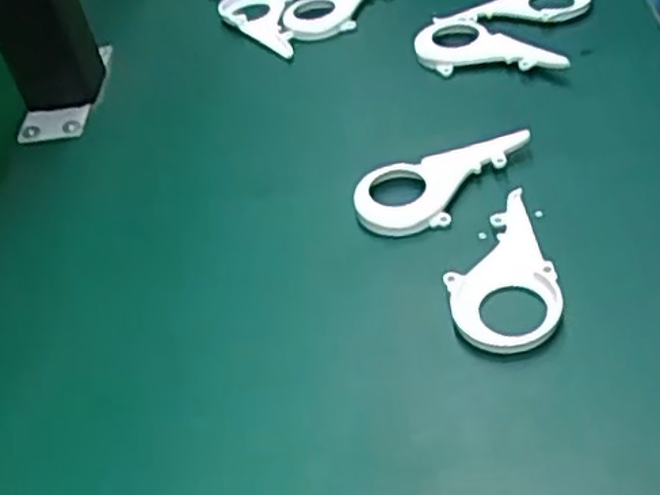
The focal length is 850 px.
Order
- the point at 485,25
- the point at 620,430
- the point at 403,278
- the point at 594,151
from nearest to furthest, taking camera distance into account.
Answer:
the point at 620,430, the point at 403,278, the point at 594,151, the point at 485,25

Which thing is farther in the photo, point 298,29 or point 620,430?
point 298,29

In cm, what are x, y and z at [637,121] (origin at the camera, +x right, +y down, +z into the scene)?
(16.1, -6.6, 44.2)

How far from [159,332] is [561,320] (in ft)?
0.583

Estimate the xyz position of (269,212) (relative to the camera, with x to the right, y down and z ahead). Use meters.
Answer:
(-0.031, -0.018, 0.433)

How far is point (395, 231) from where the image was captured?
1.310 ft

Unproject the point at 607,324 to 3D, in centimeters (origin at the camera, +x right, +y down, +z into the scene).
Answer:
(11.4, 3.2, 34.6)

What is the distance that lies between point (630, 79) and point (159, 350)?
29.5 centimetres

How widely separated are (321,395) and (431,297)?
0.212 ft

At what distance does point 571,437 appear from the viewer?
0.309 m

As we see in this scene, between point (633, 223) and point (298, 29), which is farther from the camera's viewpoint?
point (298, 29)

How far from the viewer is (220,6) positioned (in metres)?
0.570

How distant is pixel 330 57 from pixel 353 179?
0.451ft

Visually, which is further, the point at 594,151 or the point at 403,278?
the point at 594,151

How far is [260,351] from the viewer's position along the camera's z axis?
0.374m

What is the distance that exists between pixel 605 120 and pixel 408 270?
0.148 m

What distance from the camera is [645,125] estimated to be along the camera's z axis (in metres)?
0.438

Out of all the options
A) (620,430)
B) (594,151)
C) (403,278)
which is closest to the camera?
(620,430)

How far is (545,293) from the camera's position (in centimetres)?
35.6

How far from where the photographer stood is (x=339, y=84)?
51.2 cm

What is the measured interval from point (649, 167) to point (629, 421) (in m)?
0.155

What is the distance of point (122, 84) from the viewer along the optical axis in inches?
21.11

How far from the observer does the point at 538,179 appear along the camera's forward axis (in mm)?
413
